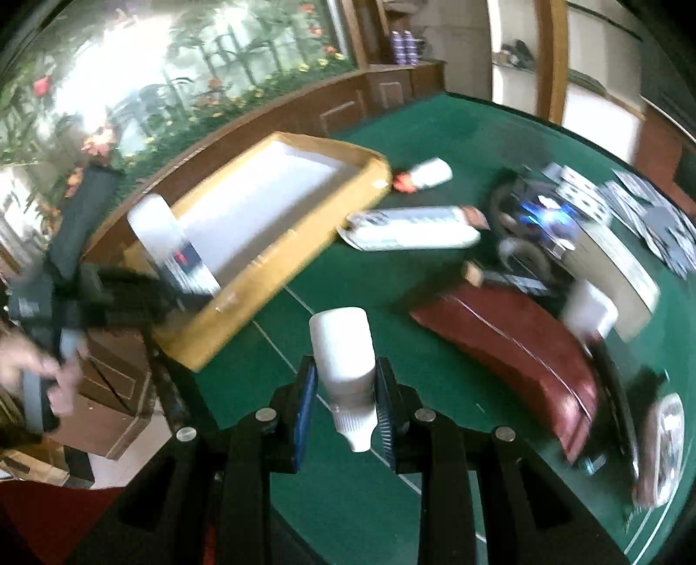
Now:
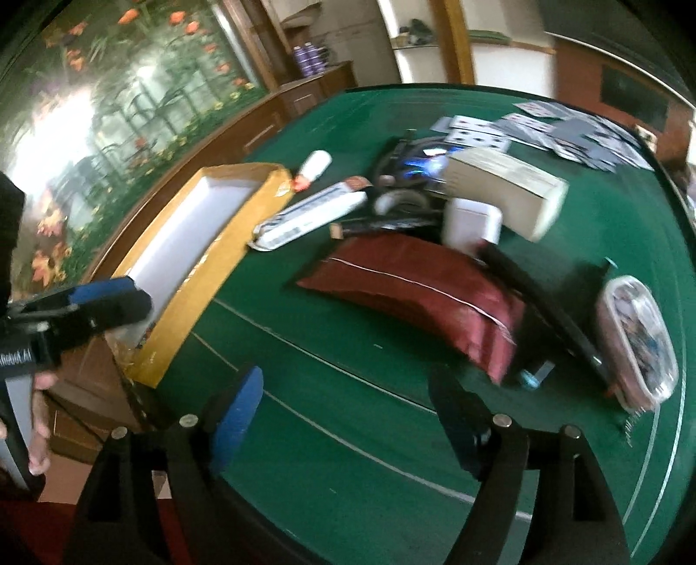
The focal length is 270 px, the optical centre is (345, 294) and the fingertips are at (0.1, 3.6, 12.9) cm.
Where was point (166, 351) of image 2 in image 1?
[224, 332]
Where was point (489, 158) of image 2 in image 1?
[611, 243]
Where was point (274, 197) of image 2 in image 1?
[370, 188]
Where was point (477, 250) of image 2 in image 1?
[590, 341]
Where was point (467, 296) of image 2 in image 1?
[574, 386]
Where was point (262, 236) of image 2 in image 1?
[356, 230]
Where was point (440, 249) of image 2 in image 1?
[561, 329]
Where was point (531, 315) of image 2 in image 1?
[606, 412]
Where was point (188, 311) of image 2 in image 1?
[261, 291]
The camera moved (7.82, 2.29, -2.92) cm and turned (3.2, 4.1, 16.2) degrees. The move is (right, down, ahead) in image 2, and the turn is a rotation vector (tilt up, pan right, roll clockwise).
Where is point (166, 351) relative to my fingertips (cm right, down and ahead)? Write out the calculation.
Match in image 1: (224, 332)
Lens distortion: too large to triangulate
Depth ≈ 23.7 cm
Right of the camera ≈ -19.1 cm
Down from the camera ≈ 6.0 cm
From the fingertips = (right, down, depth) - fingertips = (-19.1, 6.0, 23.7) - (0.1, 3.6, 12.9) = (-19.2, 2.4, 10.8) cm
Between the fingers? no
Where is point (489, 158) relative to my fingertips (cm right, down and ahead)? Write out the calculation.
Match in image 1: (611, 243)
Lens distortion: too large to triangulate
Depth ≈ 20.8 cm
Right of the camera ≈ 14.0 cm
Down from the camera ≈ -13.2 cm
From the fingertips = (right, down, depth) - fingertips = (14.0, -13.2, 20.8) - (0.1, 3.6, 12.9) = (13.9, -16.8, 7.9) cm
Between the fingers? no
